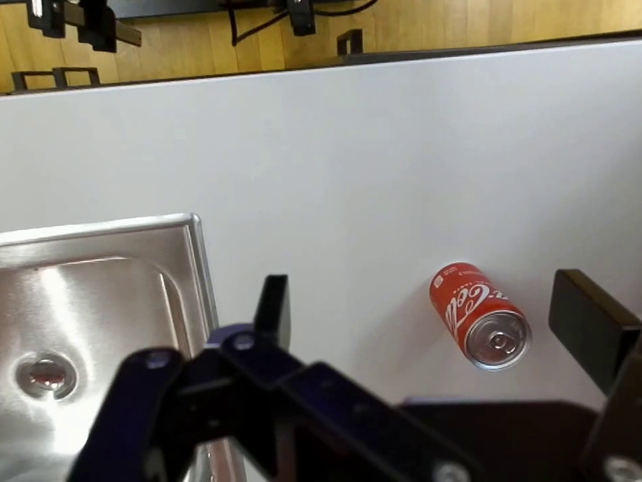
In this picture, how far from the camera is the can located at (x=472, y=301)? No need to be exact. Reply in plain English.
=> Around 40 centimeters.
I want to know how far the sink located at (x=117, y=320) is from the camera. No need to be exact. Reply in plain English.
=> 47 centimeters.
nearer the camera? the spot at pixel (x=156, y=45) or the spot at pixel (x=80, y=111)
Reply in plain English.
=> The spot at pixel (x=80, y=111) is nearer the lens.
Using depth, how far is the can located at (x=472, y=301) from the spot at pixel (x=156, y=45)? No need to be exact. Reply in plain English.
=> Approximately 111 centimeters.
The sink located at (x=117, y=320) to the spot at pixel (x=633, y=156), how far? No need to be exact. Reply in plain English.
=> Close to 51 centimeters.
How distant is the spot at pixel (x=407, y=447) from the spot at pixel (x=474, y=434)? No need to be exact. Reply in plain English.
=> approx 2 centimeters
Measure the straight-line distance from the spot at pixel (x=434, y=446) to the spot at pixel (x=370, y=354). No need to be exact. Reply in plain English.
=> Roughly 43 centimeters in a straight line.
